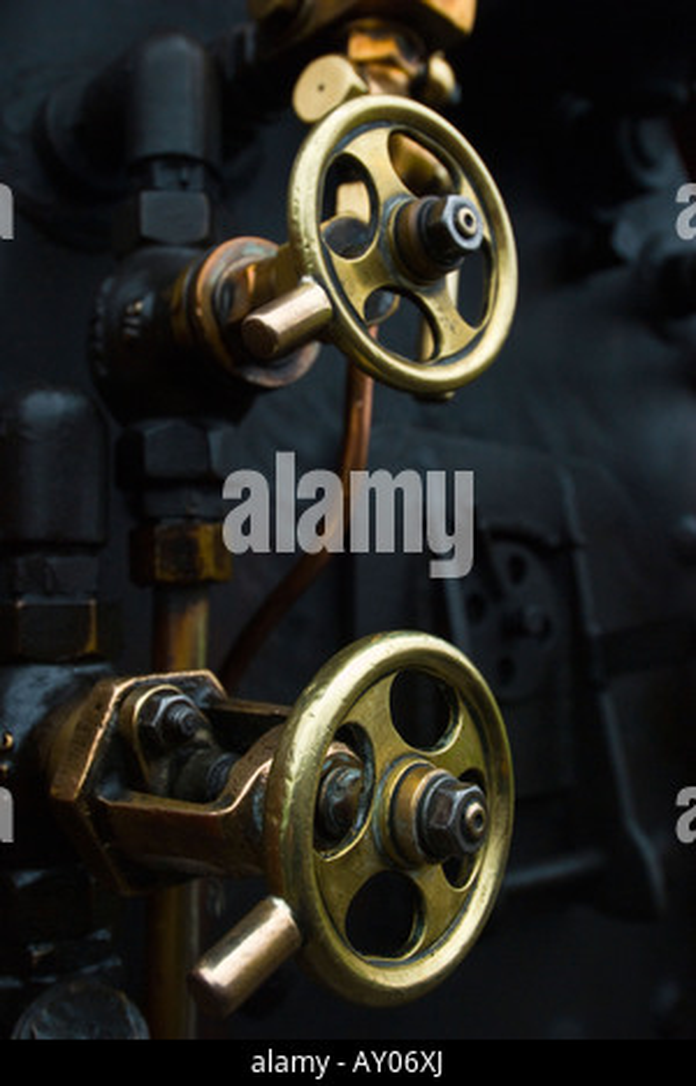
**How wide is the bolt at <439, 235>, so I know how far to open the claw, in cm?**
2.7 centimeters

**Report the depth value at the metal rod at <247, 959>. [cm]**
46.0 centimeters

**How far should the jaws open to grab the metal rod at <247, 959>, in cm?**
1.6 centimeters

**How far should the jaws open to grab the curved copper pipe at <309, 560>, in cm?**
0.9 centimeters

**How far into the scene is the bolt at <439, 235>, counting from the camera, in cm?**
54.5 centimeters

